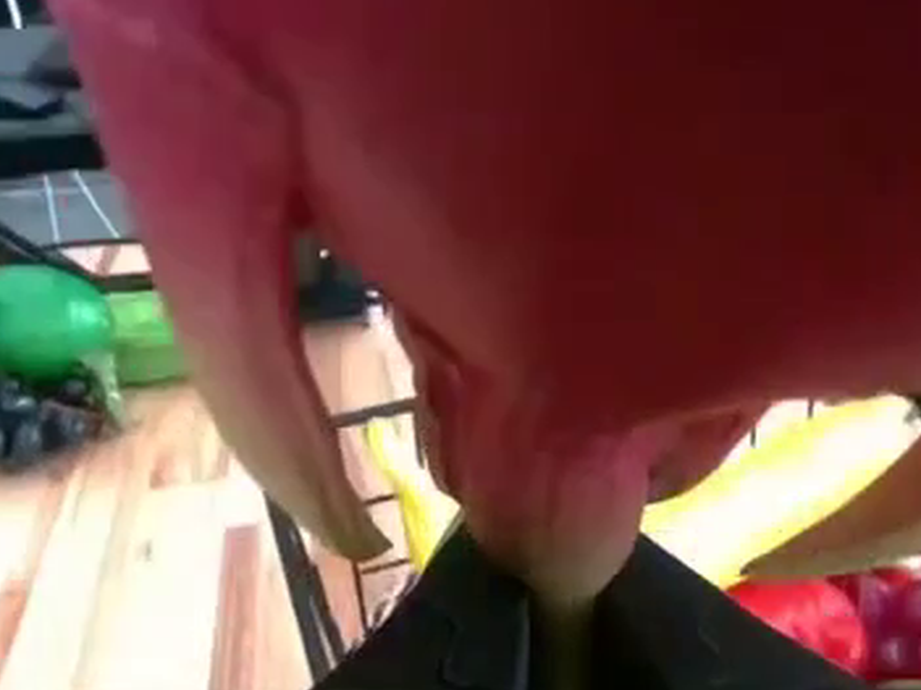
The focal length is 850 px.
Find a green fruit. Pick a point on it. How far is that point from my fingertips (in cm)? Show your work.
Where the fingertips would meet: at (544, 518), depth ≈ 10.9 cm
Green fruit: at (35, 313), depth ≈ 46.6 cm
Forward = object depth − fingertip depth = 46.6 − 10.9 = 35.7 cm
Right of the fingertips ≈ -24.6 cm
Down from the fingertips ≈ -5.2 cm
Straight-line distance = √(forward² + right² + down²) = √(35.7² + (-24.6)² + (-5.2)²) = 43.7 cm
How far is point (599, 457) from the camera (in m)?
0.07
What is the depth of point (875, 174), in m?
0.05
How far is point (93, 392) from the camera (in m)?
0.49
